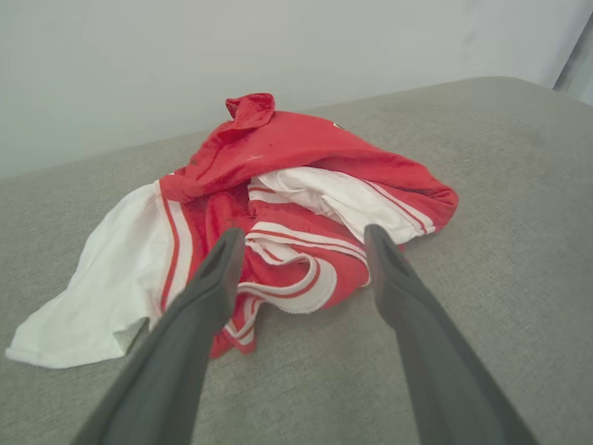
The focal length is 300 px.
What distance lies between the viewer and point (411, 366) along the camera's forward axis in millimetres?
69

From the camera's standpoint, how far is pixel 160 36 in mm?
458

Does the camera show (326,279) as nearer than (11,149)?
Yes

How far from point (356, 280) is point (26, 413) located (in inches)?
7.75

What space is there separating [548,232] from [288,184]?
230 millimetres

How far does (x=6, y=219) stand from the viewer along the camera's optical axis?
11.14 inches

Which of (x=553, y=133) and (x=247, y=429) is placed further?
(x=553, y=133)

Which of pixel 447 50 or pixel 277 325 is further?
pixel 447 50

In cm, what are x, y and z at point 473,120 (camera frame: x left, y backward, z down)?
(-24.2, -39.1, -14.0)

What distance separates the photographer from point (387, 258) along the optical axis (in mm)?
87

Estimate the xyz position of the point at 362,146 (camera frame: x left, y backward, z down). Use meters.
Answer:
(-0.054, -0.242, -0.062)

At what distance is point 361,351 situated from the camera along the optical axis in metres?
0.185

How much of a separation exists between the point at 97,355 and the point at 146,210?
106mm

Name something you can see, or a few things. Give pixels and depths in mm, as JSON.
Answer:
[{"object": "garment", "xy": [307, 144], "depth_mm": 253}]

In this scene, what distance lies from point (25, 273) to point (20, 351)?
7.0cm

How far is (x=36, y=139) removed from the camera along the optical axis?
48.3cm

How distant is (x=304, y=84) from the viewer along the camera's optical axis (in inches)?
23.55

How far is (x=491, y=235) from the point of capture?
244 millimetres
